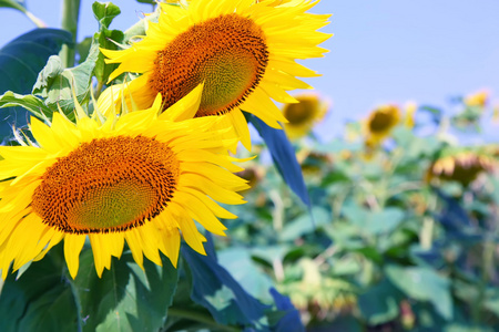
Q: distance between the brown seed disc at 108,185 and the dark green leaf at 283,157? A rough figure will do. 232 mm
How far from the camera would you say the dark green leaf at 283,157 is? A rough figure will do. 920 mm
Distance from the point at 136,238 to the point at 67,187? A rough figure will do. 89 mm
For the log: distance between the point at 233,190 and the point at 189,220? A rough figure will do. 51 mm
